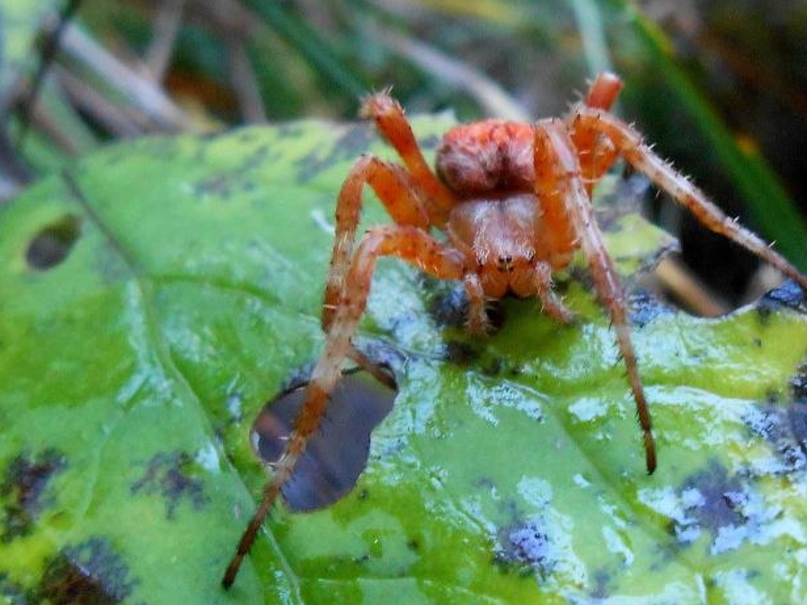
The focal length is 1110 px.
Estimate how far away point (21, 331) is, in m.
0.05
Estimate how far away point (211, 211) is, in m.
0.05
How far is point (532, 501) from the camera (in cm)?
3.9
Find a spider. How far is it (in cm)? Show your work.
Position in the image: (490, 234)
Edges: (223, 582), (651, 150)
Apparent span = sqrt((651 - 223)**2 + (582 - 150)**2) = 608 px
Real span ~ 2.7 cm
Depth = focal length * real span / apparent span = 1110 * 2.7 / 608 = 4.9 cm
